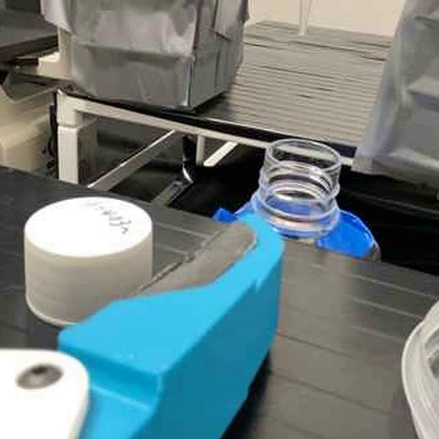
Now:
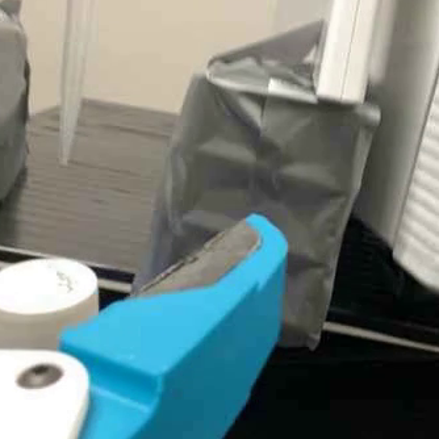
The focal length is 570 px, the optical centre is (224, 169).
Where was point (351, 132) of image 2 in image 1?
out of view
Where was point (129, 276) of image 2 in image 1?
[352, 149]
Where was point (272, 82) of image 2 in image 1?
out of view
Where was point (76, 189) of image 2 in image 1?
[283, 87]
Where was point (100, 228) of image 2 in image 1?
[312, 114]
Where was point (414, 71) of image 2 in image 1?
out of view
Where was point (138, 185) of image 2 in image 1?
[338, 86]
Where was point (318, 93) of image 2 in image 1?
out of view
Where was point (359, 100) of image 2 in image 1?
out of view
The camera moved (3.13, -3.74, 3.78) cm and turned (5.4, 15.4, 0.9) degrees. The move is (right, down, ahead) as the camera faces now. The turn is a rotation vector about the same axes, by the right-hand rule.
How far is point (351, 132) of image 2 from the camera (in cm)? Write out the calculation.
Match in image 1: out of view, so can't triangulate
Depth ~ 25.1 cm
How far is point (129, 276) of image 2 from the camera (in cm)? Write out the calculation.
Match in image 1: (352, 149)
Lens distortion: small
Without the rotation = (352, 149) rotated by (-5.4, -15.4, -0.9) degrees = (197, 202)
Shift in y = 202 - 276 = -74 px
Pixels from centre = 202 - 169 = 33 px
Depth = (focal length * move down - pixels from centre * move ahead) / shift = (570 * (-3.74) - 33 * 3.78) / (-74) = (-2131.8 - 124.74) / (-74) = -2256.54 / (-74) = 30.5 cm
